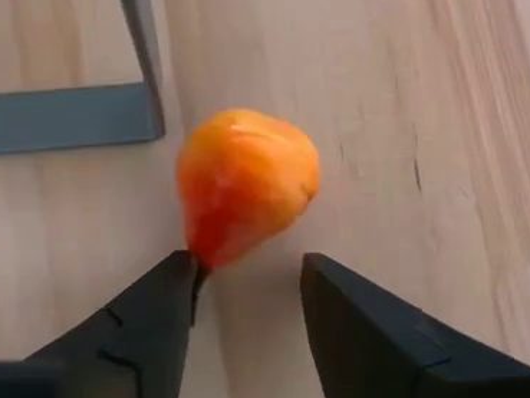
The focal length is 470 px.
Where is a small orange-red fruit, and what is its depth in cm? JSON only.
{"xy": [244, 180], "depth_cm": 9.4}
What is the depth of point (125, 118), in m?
0.12
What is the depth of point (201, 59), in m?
0.12
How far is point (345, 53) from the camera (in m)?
0.12
